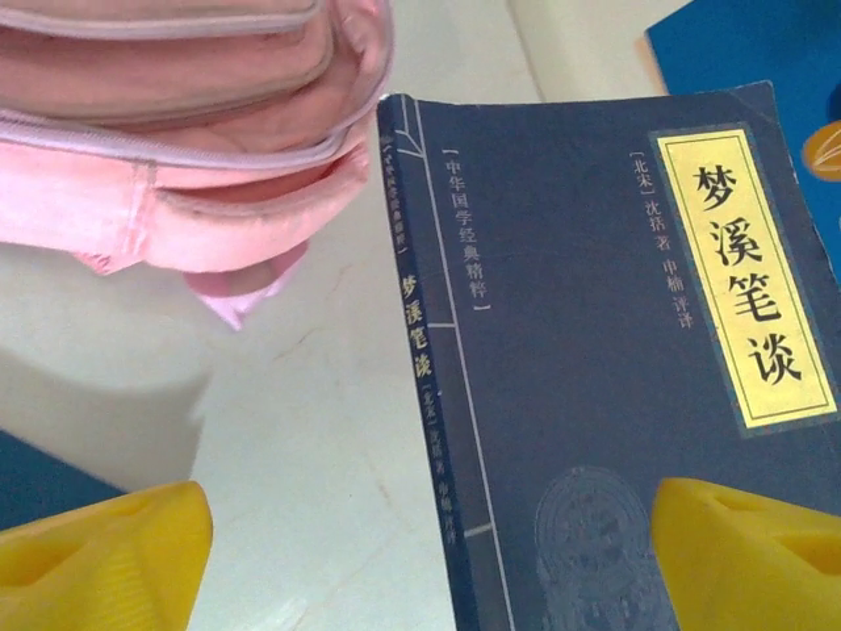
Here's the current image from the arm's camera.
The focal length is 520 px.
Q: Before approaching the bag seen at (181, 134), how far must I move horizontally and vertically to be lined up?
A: Left: 0.112m and up: 0.045m.
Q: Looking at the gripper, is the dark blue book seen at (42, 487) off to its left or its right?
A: Left.
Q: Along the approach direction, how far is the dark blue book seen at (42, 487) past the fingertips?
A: About 0.078m.
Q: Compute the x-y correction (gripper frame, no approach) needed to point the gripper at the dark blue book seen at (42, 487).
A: Left: 0.148m and down: 0.073m.
